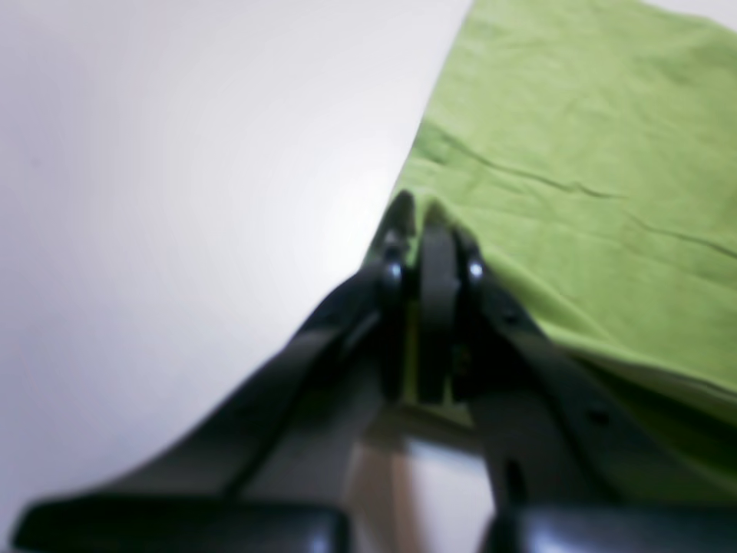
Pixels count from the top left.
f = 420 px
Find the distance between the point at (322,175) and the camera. 20.6 cm
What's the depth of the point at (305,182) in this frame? 20.5 cm
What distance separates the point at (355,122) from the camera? 22.0 cm
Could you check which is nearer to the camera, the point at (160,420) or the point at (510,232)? the point at (160,420)
